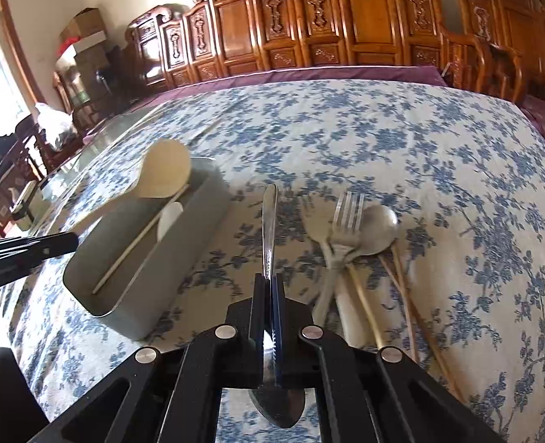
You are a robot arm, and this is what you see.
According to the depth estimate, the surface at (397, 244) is 21.2 cm from the camera.
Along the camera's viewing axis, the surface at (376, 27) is 82.3 cm out.
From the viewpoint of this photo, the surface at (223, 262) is 24.3 cm away.
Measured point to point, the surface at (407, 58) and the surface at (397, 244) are 110.6 cm apart.
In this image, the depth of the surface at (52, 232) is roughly 37.1 cm.
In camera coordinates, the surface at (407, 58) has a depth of 85.2 cm.
